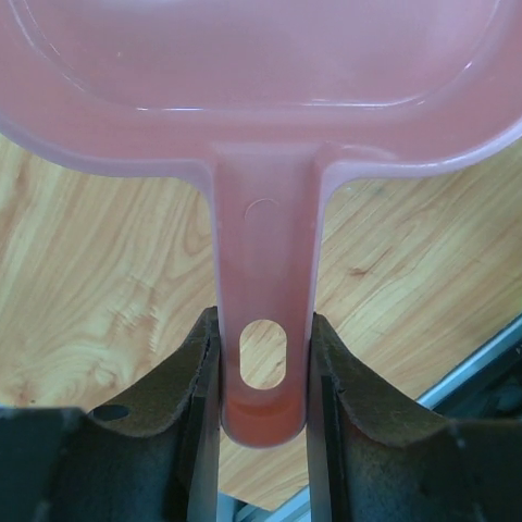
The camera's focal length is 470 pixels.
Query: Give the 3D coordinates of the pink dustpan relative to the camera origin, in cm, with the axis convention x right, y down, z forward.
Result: (-0.3, -4.4, 12.5)
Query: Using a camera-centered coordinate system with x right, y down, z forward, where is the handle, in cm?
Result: (-0.2, -1.9, 10.5)
